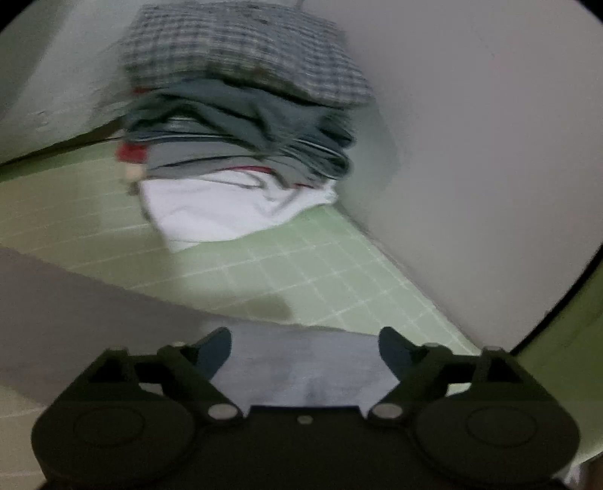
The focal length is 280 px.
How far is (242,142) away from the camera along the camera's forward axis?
0.25 meters

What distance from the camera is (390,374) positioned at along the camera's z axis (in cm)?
22.7

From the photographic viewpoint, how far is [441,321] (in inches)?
11.81

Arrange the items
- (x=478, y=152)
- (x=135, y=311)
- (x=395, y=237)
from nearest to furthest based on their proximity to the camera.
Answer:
1. (x=135, y=311)
2. (x=478, y=152)
3. (x=395, y=237)

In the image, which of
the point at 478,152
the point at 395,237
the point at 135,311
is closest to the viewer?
the point at 135,311

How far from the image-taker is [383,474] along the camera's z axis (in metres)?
0.04

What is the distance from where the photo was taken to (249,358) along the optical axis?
8.06 inches

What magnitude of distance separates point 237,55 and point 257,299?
0.717 feet

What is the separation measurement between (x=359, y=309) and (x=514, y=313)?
0.589 ft

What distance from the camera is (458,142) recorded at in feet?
0.84

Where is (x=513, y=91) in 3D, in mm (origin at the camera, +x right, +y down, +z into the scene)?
(209, -174, 184)

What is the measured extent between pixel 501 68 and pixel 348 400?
1.150 ft

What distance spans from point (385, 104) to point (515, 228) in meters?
0.22

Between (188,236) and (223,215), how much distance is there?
4.3 centimetres

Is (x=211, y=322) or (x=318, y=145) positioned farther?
(x=318, y=145)

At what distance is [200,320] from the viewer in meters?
0.22

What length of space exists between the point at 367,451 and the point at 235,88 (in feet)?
0.85

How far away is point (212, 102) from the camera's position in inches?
8.00

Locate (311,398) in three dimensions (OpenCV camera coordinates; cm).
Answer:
(0.3, 10.0, 19.0)

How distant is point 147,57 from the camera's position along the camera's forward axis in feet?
0.50

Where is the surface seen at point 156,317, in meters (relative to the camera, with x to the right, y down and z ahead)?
(-0.124, 0.045, 0.205)

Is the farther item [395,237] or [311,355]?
[395,237]

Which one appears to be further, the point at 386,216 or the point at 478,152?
the point at 386,216
